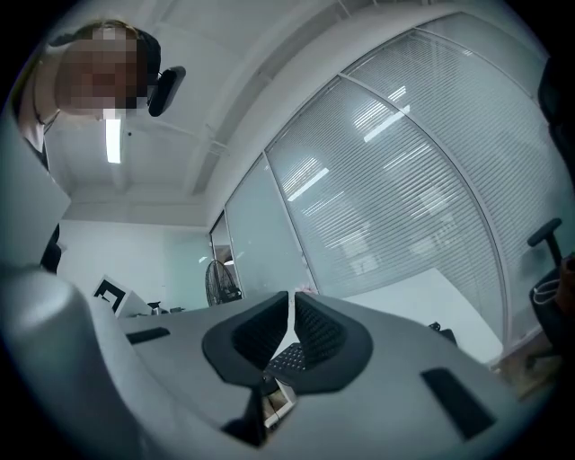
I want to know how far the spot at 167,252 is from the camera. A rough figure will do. It's about 192 centimetres away.
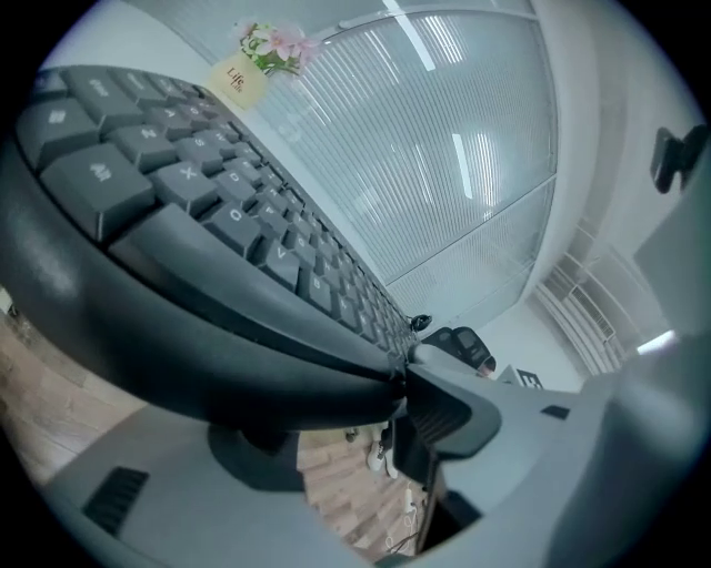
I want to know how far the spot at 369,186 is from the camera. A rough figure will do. It's about 58 centimetres away.
